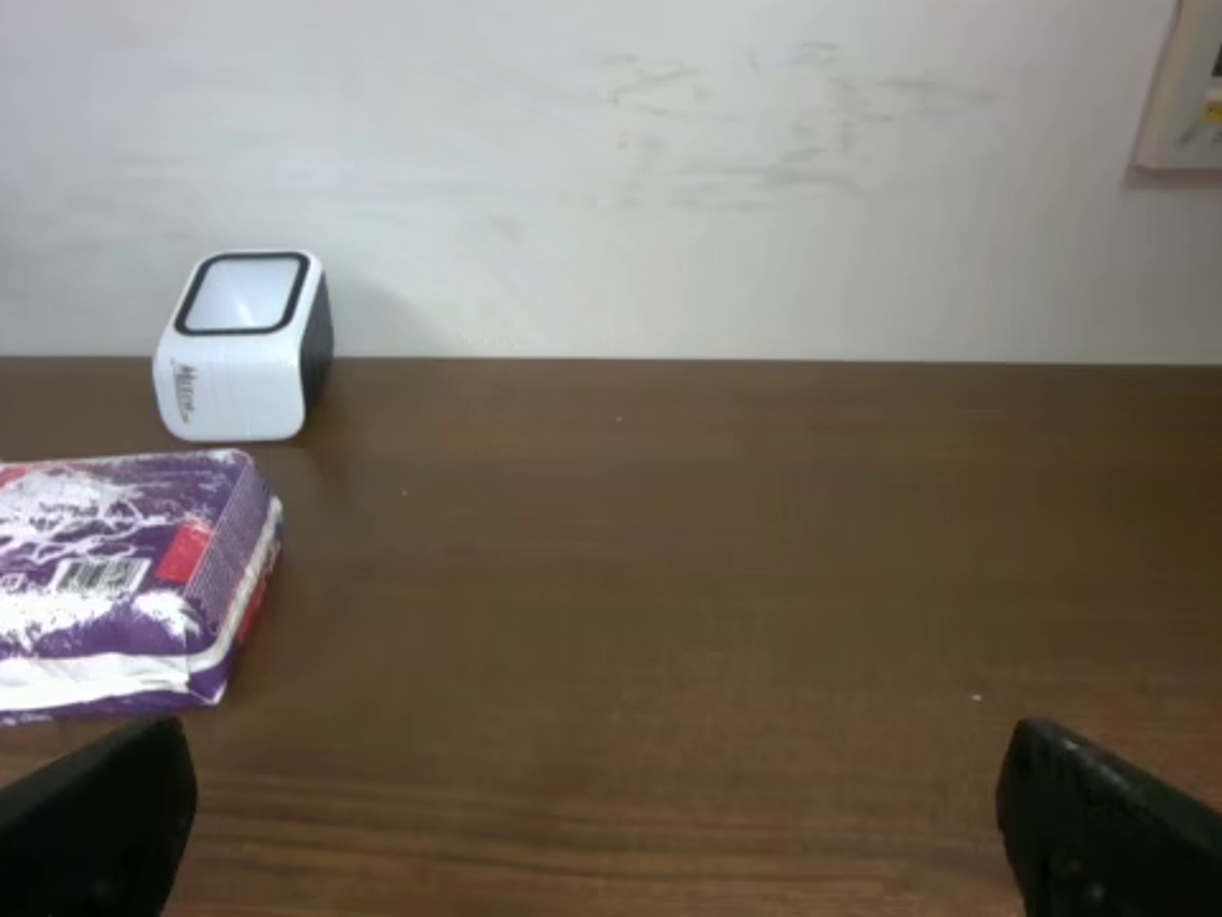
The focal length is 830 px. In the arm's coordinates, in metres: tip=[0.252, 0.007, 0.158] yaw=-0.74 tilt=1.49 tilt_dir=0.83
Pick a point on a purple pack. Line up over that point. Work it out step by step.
Purple pack: pixel (70, 607)
Where the gripper would land: below the picture
Error right in the picture ≈ -0.193 m
Error up in the picture ≈ 0.167 m
Picture right, in the arm's axes = (cos(yaw), sin(yaw)) = (cos(-0.74), sin(-0.74)) = (0.738, -0.674)
Picture up, in the arm's axes = (-sin(yaw), cos(yaw)) = (0.674, 0.738)
Move = error right × picture right + error up × picture up = -0.193 × (0.738, -0.674) + 0.167 × (0.674, 0.738) = (-0.030, 0.253) m
Goal = tip + move = (0.252, 0.007) + (-0.030, 0.253) = (0.222, 0.260) m
Distance to move = √((-0.030)² + 0.253²) = 0.255 m
Lined up before moving (within 0.02 m)? 0.255 ≥ 0.02, so no
